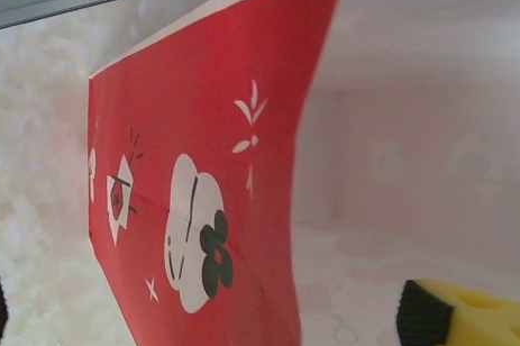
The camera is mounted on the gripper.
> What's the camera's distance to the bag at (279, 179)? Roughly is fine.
8 cm
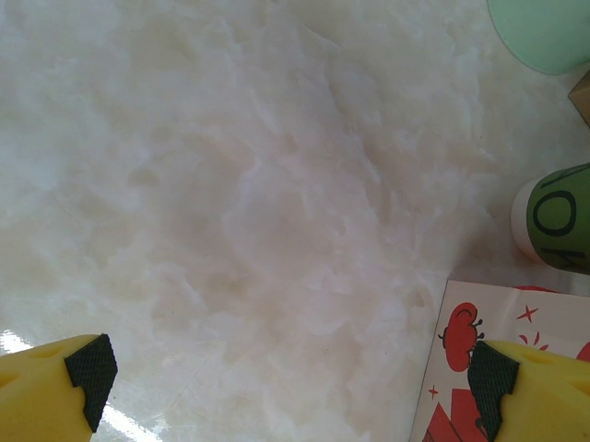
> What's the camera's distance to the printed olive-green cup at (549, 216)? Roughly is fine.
21 cm
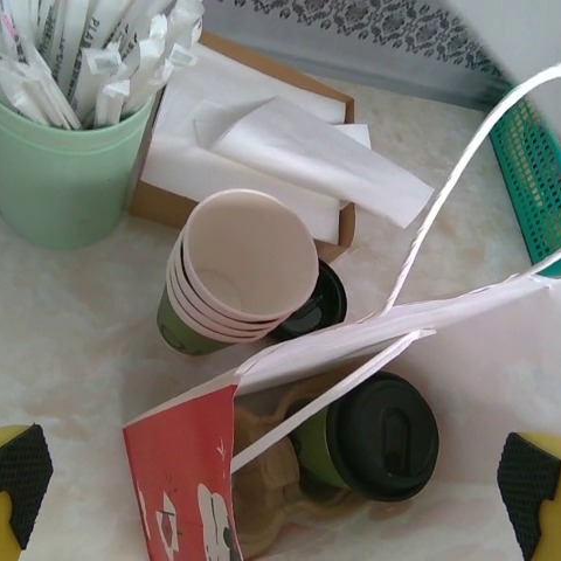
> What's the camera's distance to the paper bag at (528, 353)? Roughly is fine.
27 cm
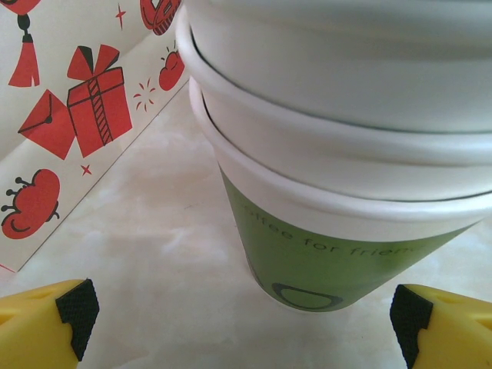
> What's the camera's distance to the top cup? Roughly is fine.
4 cm
